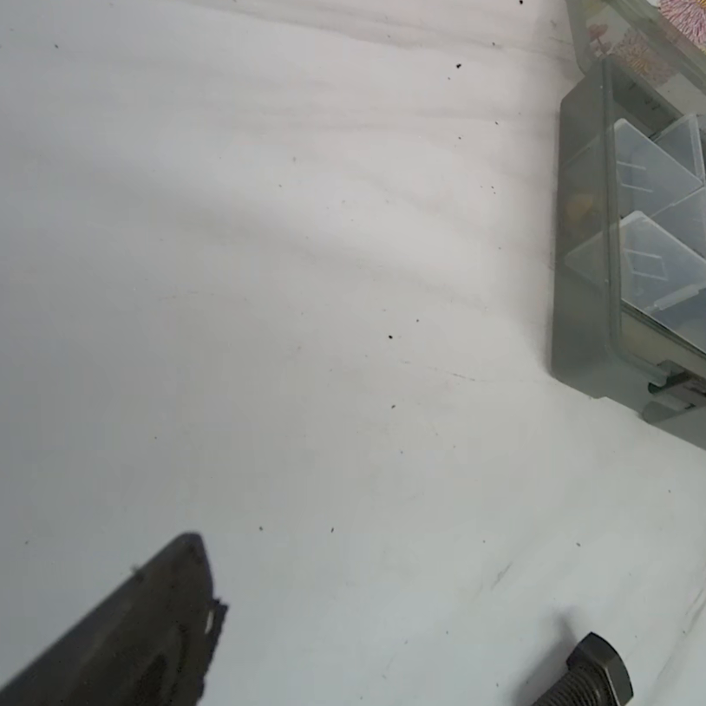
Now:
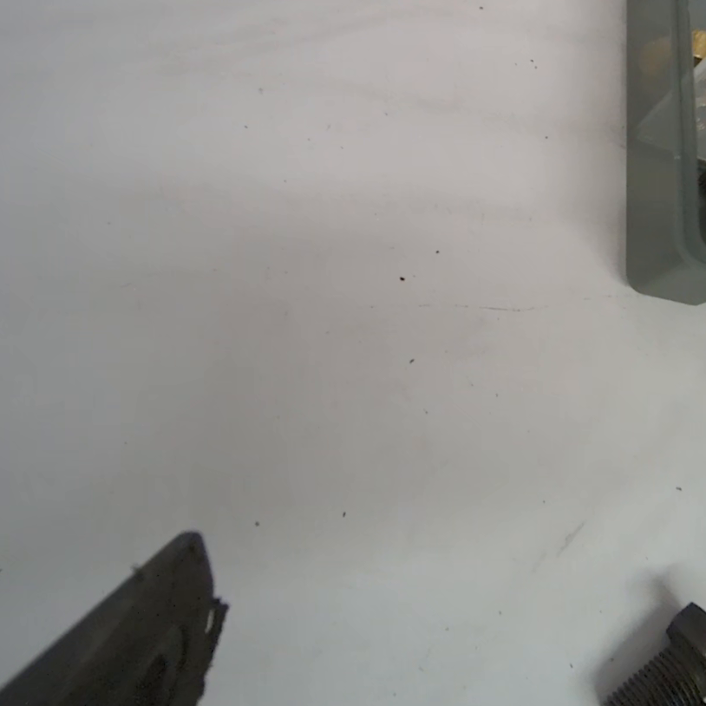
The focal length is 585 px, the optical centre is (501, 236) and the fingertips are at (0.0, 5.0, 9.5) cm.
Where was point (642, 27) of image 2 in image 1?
[568, 182]
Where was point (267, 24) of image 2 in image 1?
[303, 108]
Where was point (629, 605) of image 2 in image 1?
[541, 637]
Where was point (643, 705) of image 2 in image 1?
out of view
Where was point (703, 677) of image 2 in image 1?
[602, 690]
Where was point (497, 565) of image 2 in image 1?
[447, 590]
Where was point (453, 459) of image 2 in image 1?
[419, 494]
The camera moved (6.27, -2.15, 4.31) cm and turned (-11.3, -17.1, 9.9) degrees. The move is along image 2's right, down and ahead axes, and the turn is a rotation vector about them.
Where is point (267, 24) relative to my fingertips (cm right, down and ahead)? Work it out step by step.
In image 1: (303, 108)
Lens distortion: small
With the camera's turn undone = (303, 108) rotated by (11.3, 17.1, -9.9) degrees = (450, 14)
Shift in x = 450 - 267 = 183 px
Pixels from centre = 450 - 501 = -51 px
Depth = (focal length · move right - pixels from centre · move ahead) / shift = (585 · 6.27 - (-51) · 4.31) / 183 = (3667.95 - (-219.81)) / 183 = 3887.76 / 183 = 21.2 cm
Right of the camera ≈ -8.5 cm
Down from the camera ≈ -7.2 cm
Offset = (right, down, depth) - fingertips = (-8.5, -7.2, 21.2) - (0.0, 5.0, 9.5) = (-8.5, -12.2, 11.7) cm
Is that point where the fingertips would close? no
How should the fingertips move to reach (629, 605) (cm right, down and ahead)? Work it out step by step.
In image 1: (541, 637)
Lens distortion: small
With the camera's turn undone = (541, 637) rotated by (11.3, 17.1, -9.9) degrees = (770, 483)
Shift in x = 770 - 629 = 141 px
Pixels from centre = 770 - 501 = 269 px
Depth = (focal length · move right - pixels from centre · move ahead) / shift = (585 · 6.27 - 269 · 4.31) / 141 = (3667.95 - 1159.39) / 141 = 2508.56 / 141 = 17.8 cm
Right of the camera ≈ 3.9 cm
Down from the camera ≈ 10.5 cm
Offset = (right, down, depth) - fingertips = (3.9, 10.5, 17.8) - (0.0, 5.0, 9.5) = (3.9, 5.5, 8.3) cm
Is that point where the fingertips would close? no
